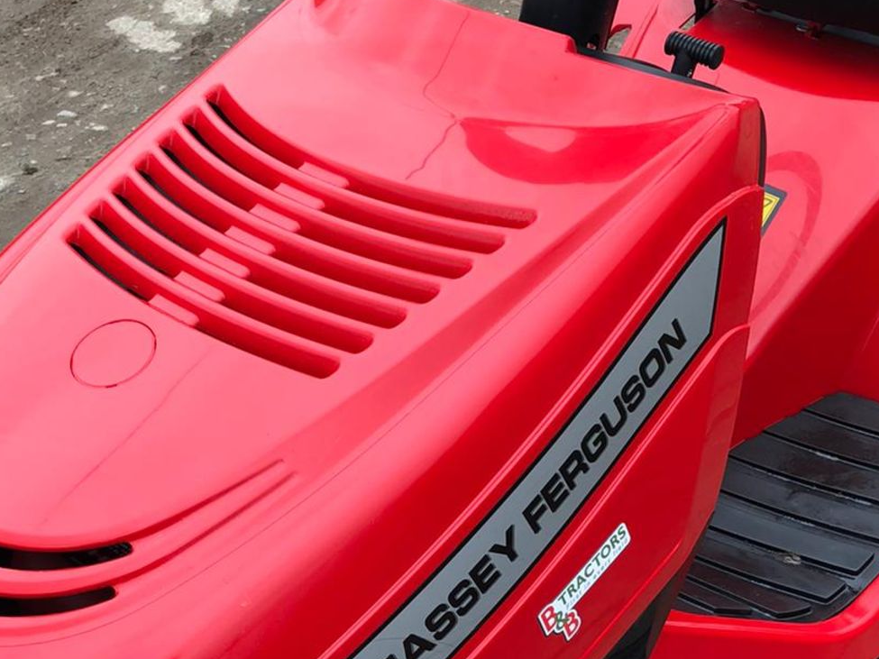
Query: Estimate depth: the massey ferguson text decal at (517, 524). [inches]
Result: Its depth is about 57.9 inches.
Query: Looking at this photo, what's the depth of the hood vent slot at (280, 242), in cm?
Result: The hood vent slot at (280, 242) sits about 153.4 centimetres away.
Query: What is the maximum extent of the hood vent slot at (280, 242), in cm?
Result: Roughly 30.8 centimetres at its longest.
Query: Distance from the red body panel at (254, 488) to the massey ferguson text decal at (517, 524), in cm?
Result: My estimate is 19.9 centimetres.
